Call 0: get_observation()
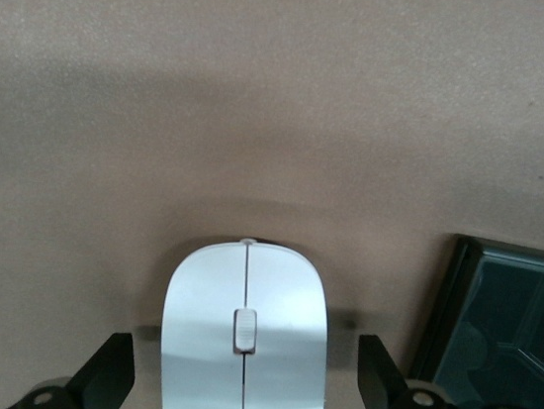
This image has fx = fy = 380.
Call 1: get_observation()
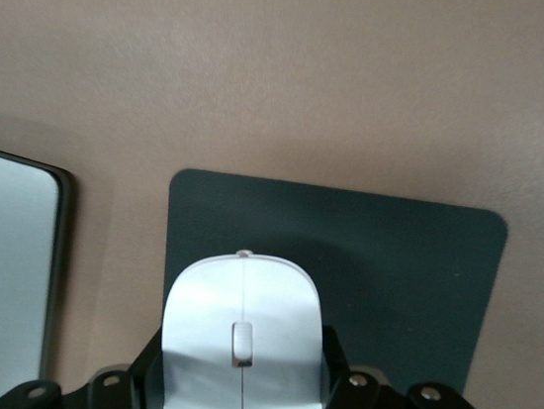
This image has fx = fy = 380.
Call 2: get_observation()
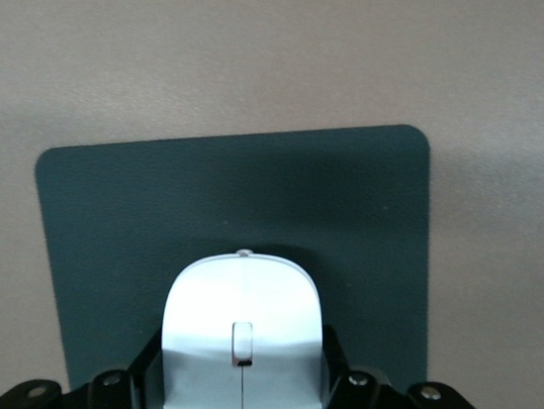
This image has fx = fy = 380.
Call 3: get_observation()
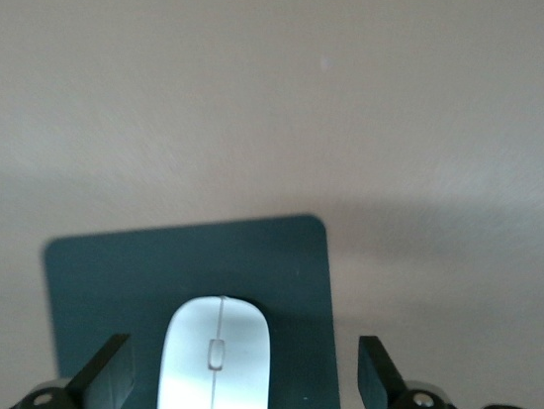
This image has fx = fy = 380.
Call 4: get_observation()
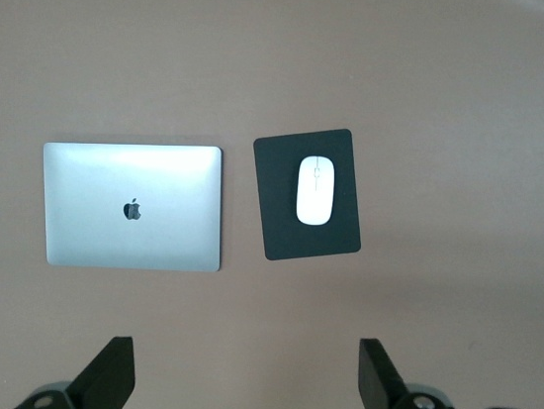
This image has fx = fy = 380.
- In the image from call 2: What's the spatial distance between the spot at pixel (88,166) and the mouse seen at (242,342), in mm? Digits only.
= 96
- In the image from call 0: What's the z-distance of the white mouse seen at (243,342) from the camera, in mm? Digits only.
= 121
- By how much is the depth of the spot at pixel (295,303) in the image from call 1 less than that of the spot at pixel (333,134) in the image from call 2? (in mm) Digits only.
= 28
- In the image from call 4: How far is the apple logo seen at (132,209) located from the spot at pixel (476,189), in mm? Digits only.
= 585
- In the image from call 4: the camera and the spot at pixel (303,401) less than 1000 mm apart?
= Yes.
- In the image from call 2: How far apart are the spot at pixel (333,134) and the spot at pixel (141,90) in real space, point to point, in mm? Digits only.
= 79
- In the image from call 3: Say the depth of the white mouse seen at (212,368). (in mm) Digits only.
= 190
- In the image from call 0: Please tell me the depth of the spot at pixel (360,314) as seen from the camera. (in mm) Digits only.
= 146
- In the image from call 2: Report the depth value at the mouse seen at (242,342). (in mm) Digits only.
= 125
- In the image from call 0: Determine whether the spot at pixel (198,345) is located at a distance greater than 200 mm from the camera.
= No.
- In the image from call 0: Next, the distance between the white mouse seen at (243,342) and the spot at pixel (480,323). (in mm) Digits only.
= 84
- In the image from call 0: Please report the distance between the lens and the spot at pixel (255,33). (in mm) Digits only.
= 121
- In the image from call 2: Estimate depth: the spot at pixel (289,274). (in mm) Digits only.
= 126
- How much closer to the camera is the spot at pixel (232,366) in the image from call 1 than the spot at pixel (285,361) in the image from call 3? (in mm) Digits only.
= 92
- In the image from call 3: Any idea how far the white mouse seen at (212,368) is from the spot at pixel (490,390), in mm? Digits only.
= 163
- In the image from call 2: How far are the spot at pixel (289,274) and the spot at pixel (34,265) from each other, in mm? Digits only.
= 117
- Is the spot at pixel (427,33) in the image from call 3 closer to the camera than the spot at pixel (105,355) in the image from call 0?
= No.
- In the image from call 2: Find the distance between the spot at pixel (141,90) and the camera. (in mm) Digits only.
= 154
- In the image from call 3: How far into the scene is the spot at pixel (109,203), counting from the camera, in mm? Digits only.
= 216
